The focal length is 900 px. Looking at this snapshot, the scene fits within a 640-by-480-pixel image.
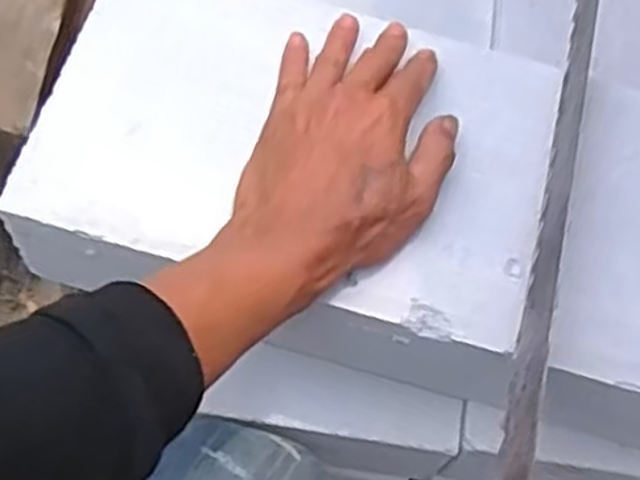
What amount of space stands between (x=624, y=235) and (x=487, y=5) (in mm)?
255

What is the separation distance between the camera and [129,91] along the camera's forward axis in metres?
0.530

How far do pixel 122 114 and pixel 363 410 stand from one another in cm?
23.1

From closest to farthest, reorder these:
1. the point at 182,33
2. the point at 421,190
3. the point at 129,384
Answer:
1. the point at 129,384
2. the point at 421,190
3. the point at 182,33

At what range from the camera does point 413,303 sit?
0.485 metres

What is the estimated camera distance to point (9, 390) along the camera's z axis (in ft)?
0.981

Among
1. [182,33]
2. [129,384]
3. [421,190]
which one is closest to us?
[129,384]

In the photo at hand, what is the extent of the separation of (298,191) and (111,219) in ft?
0.353

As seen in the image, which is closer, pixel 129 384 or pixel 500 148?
pixel 129 384

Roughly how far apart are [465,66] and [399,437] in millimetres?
232

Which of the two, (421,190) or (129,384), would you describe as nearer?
(129,384)

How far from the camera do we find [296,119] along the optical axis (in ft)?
1.598

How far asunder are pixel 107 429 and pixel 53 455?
21 mm

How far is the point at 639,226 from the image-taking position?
20.16 inches

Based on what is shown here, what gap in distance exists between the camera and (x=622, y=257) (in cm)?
50.4

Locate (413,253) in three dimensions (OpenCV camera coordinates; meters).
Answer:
(0.052, 0.008, 0.496)

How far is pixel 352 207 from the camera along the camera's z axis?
1.509 ft

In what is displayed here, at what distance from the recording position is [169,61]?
539 mm

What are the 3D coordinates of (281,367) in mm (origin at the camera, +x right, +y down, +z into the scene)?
(-23, 78, 555)

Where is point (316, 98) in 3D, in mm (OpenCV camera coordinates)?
(-2, -78, 492)

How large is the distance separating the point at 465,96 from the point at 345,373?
0.185 metres

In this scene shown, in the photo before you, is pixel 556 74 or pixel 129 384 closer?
pixel 129 384

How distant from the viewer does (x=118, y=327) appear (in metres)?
0.342
